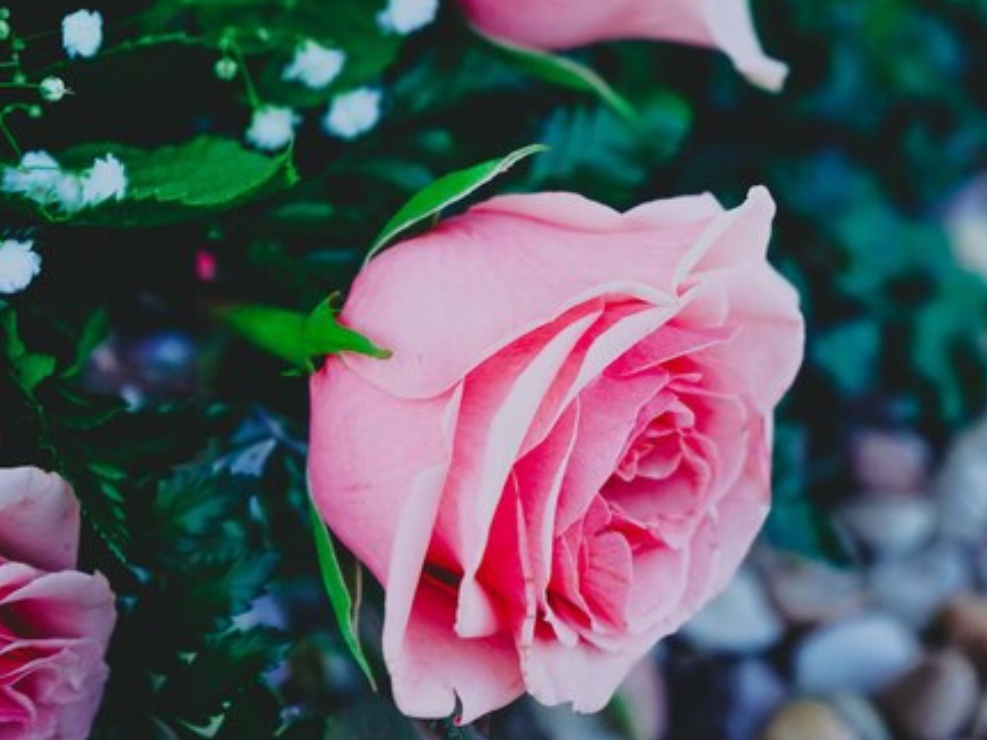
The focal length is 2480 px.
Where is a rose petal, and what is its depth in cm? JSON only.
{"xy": [502, 282], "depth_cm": 33.6}
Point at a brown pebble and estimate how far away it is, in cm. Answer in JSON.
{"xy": [981, 631], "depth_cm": 49.9}
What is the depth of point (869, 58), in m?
0.541
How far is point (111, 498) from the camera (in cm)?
34.7
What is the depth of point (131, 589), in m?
0.364
